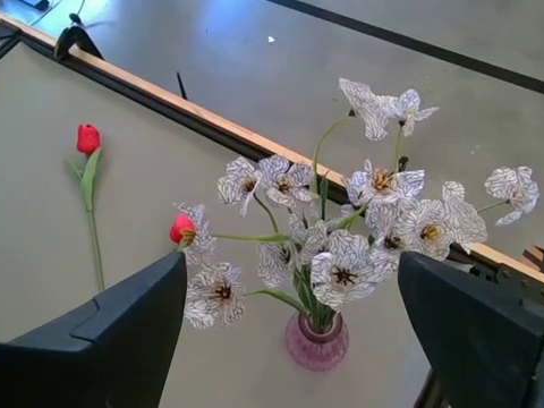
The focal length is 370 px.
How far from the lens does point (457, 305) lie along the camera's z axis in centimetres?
8.0

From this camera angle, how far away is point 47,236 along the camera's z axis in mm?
507

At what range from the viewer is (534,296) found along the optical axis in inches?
16.46

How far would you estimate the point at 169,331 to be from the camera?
8.8 cm

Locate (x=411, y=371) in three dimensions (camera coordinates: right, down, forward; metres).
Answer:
(0.153, 0.183, 0.403)

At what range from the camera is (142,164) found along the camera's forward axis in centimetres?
54.9

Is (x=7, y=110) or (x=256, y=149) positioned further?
(x=7, y=110)

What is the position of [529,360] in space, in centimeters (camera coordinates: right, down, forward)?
(4.3, 2.6, 6.2)

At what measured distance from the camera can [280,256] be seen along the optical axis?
0.717 feet

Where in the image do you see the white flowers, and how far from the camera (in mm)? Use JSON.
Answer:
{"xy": [350, 238], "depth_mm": 166}

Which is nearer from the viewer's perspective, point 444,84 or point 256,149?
point 256,149

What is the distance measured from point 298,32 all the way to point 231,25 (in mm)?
377

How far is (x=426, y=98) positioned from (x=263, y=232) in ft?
5.02

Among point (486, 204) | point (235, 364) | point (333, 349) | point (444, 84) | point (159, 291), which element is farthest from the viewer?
point (444, 84)

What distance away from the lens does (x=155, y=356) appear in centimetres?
8.1

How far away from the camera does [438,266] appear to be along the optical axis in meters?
0.09

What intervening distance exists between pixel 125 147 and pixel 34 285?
230 mm

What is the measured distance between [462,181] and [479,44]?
2.710ft
